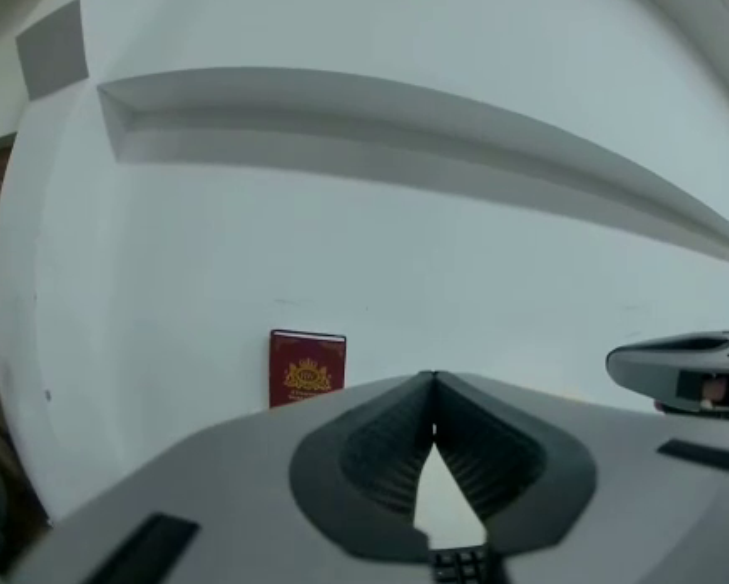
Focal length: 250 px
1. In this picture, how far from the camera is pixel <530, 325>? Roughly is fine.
55 centimetres
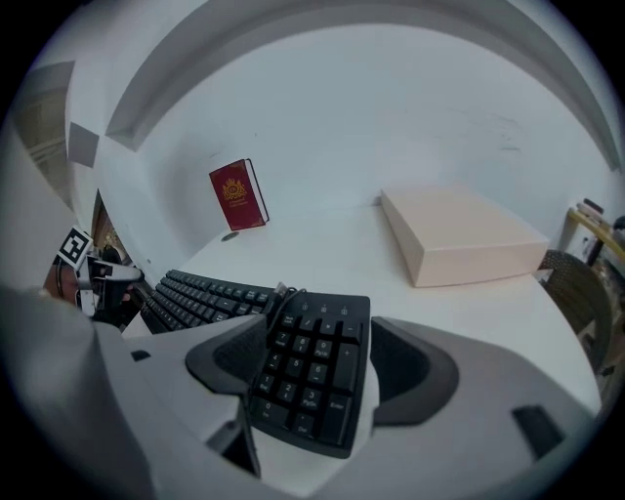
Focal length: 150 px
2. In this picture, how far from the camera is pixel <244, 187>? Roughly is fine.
42 centimetres
